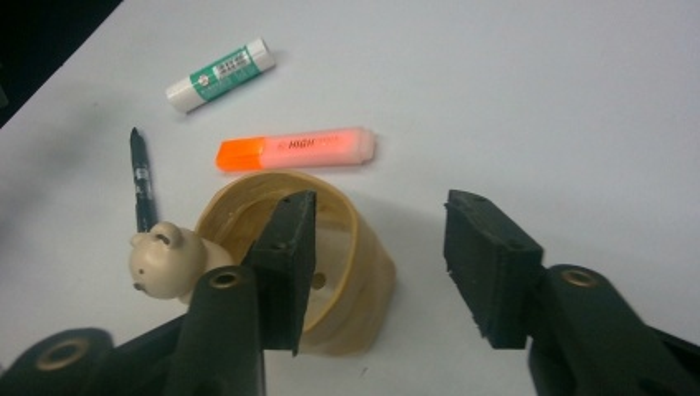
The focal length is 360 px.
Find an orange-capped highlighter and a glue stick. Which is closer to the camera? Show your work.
Orange-capped highlighter: pixel (335, 146), depth ~ 23.0 cm
Glue stick: pixel (248, 61), depth ~ 29.9 cm
Compare the depths: 23.0 < 29.9
Answer: orange-capped highlighter
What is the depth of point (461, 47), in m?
0.256
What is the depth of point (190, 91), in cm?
30.4
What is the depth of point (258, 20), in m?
0.361
